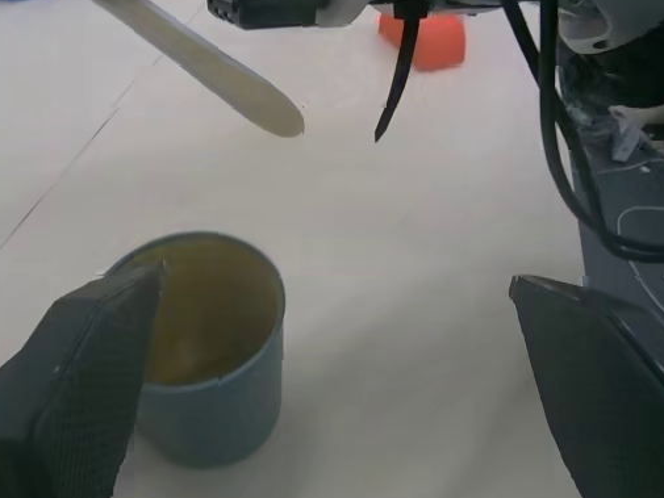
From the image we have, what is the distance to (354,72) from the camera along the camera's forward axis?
498 millimetres

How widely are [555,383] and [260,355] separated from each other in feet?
0.440

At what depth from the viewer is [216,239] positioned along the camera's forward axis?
22.2 cm

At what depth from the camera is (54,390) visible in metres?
0.059

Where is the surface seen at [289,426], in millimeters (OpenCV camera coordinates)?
(-22, 93, 269)

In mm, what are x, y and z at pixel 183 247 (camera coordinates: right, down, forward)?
(-65, -1, 224)

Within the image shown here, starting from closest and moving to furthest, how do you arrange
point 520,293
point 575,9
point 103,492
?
point 103,492 < point 520,293 < point 575,9

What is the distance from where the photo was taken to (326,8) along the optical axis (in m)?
0.151

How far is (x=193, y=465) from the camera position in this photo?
254mm

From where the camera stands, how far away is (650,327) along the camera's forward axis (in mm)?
74

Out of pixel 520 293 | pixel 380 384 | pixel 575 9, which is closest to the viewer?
pixel 520 293

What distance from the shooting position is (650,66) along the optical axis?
0.221 meters

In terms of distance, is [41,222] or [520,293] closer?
[520,293]

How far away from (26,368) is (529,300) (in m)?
0.083

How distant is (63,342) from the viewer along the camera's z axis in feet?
0.213

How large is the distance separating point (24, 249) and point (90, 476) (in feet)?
1.121

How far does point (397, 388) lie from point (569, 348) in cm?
21.1

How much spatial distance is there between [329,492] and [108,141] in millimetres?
334

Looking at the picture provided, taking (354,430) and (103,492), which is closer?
(103,492)

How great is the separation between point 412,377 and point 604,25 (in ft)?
0.623

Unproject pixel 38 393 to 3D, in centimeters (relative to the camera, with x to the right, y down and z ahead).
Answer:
(-3.4, 1.7, 5.8)

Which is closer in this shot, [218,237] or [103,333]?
[103,333]

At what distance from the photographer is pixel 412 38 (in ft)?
0.673
